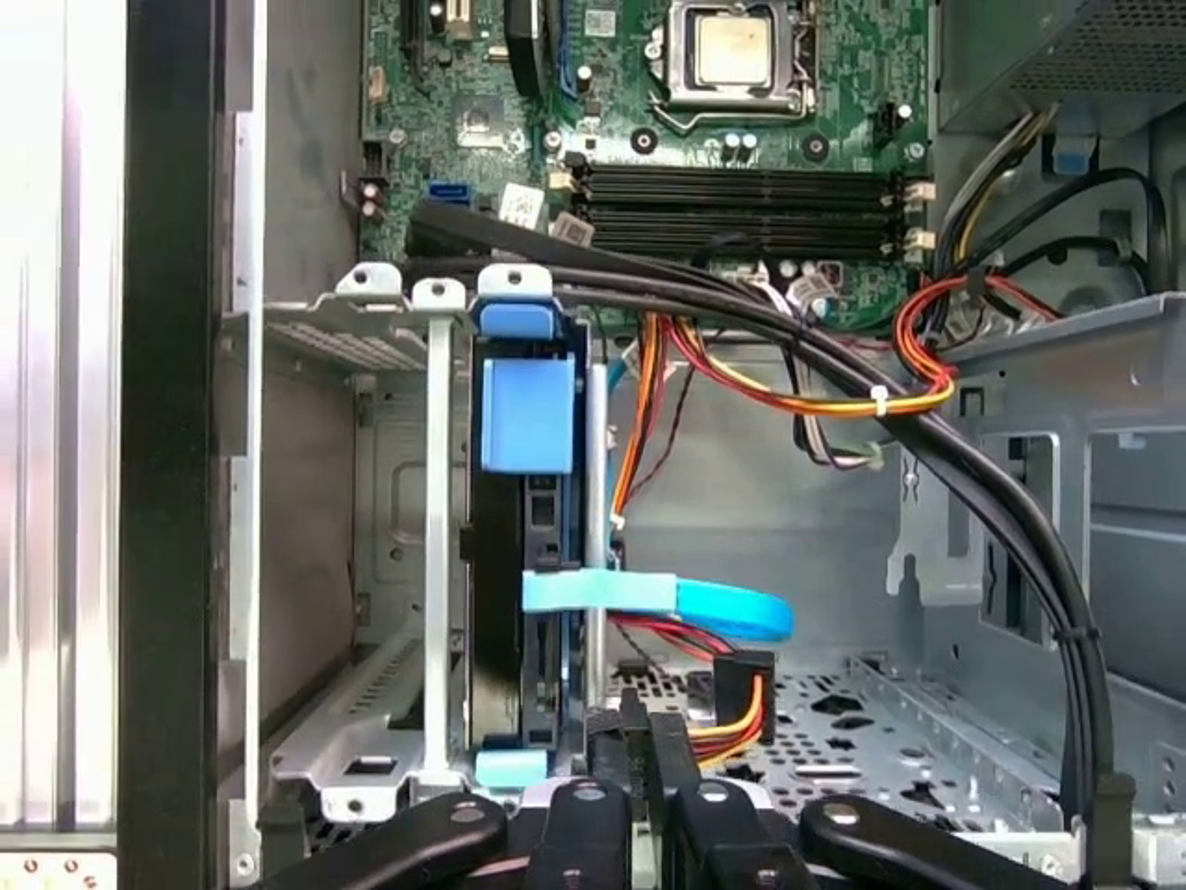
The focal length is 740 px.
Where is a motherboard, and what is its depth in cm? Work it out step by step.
Position in the image: (738, 138)
Opposite edges: (366, 157), (927, 165)
Span in pixels = √((927 - 366)² + (165 - 157)²) = 561 px
True span ≈ 24.3 cm
Distance = focal length · true span / span in pixels = 740 · 24.3 / 561 = 32.1 cm
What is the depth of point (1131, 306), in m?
0.196
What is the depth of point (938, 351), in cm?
30.5
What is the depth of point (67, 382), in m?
0.325
